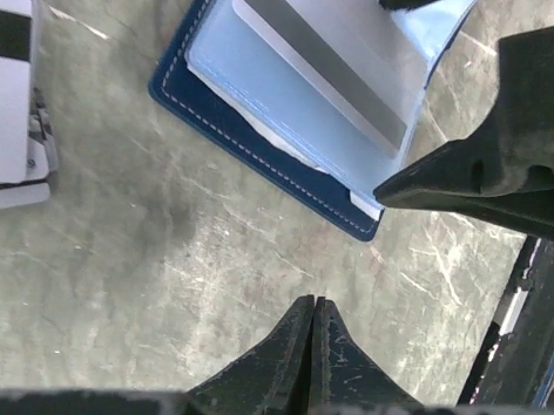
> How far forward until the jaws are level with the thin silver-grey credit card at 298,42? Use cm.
8.9 cm more.
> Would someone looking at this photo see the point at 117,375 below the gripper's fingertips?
Yes.
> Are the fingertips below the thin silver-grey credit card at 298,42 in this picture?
Yes.
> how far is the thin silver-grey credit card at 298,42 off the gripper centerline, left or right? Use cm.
Estimate: 0.8 cm left.
